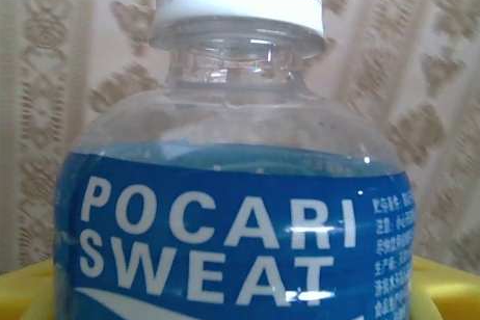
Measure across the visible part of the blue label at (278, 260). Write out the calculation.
True size ≈ 5.6 cm
Edges: (55, 260), (409, 260)
Size in pixels = 409 - 55 = 354 px
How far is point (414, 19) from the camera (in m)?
0.361
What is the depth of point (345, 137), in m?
0.069
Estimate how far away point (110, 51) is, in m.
0.319
